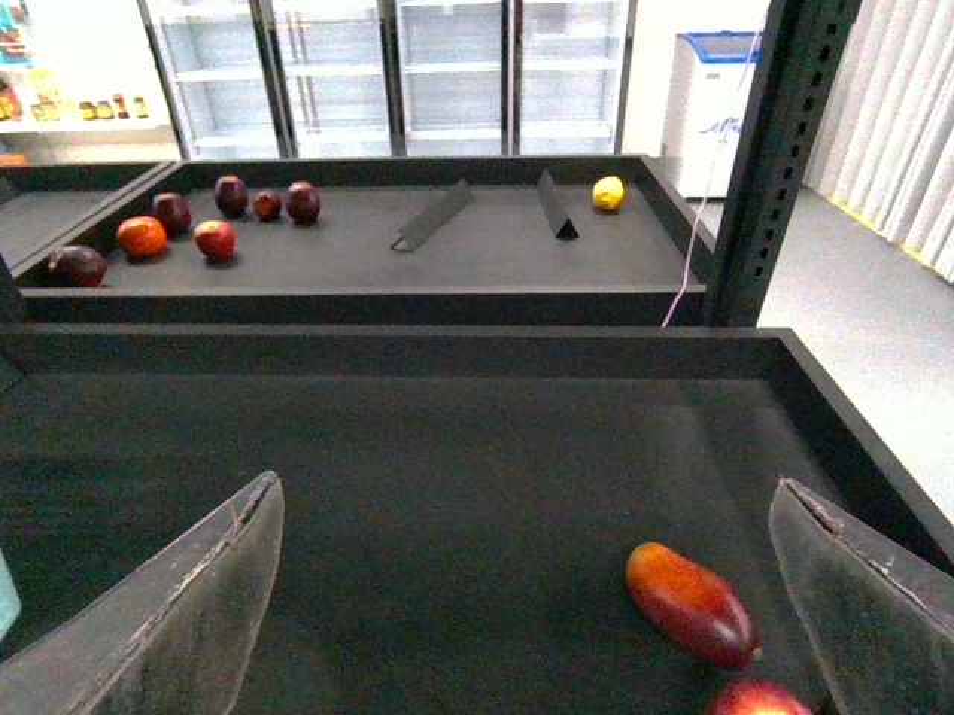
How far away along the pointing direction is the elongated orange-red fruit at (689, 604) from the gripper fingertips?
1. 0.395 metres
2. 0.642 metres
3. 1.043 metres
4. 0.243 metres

4

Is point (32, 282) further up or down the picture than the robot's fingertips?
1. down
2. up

2

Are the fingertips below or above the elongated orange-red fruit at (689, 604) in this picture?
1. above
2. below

1

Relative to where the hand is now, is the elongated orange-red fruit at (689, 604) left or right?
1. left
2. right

2

